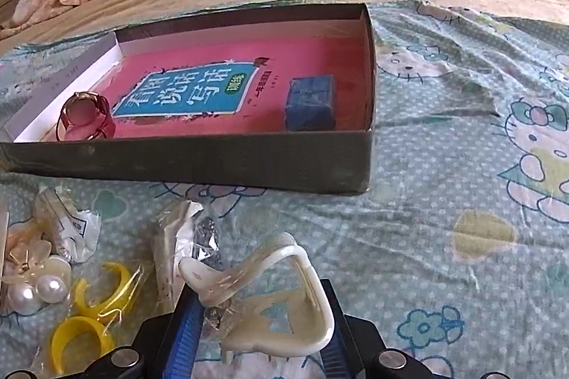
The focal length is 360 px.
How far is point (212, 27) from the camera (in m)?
0.367
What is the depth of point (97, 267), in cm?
19.8
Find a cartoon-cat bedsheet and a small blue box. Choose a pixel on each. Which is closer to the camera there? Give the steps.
Cartoon-cat bedsheet: at (542, 228), depth ≈ 15.0 cm
Small blue box: at (308, 111), depth ≈ 21.2 cm
Comparison: 15.0 < 21.2
Answer: cartoon-cat bedsheet
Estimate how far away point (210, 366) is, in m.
0.152
